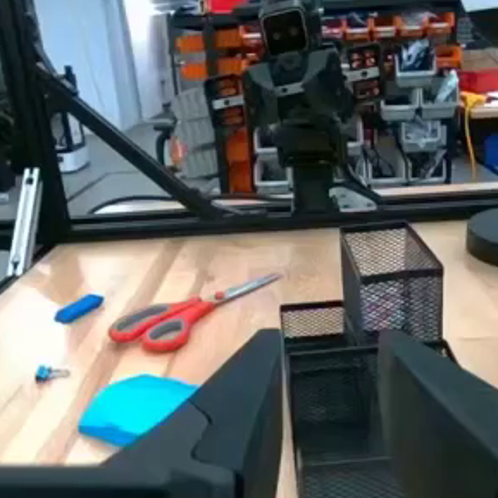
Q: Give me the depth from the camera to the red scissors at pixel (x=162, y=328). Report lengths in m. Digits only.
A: 0.499
